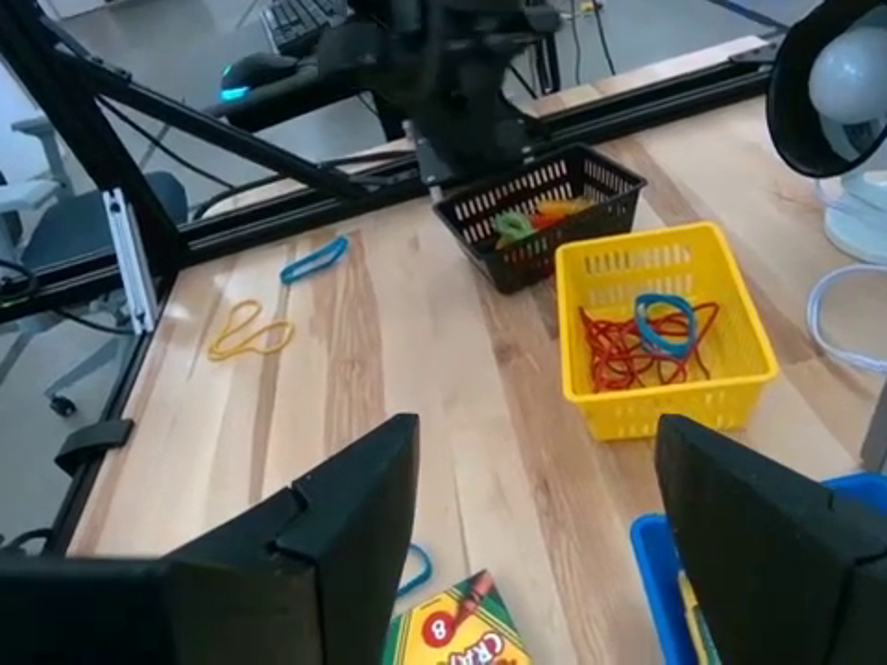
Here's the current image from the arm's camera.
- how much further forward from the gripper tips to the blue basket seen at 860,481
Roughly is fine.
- 12cm
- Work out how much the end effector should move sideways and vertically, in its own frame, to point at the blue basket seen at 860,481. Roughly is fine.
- right by 15cm / down by 10cm
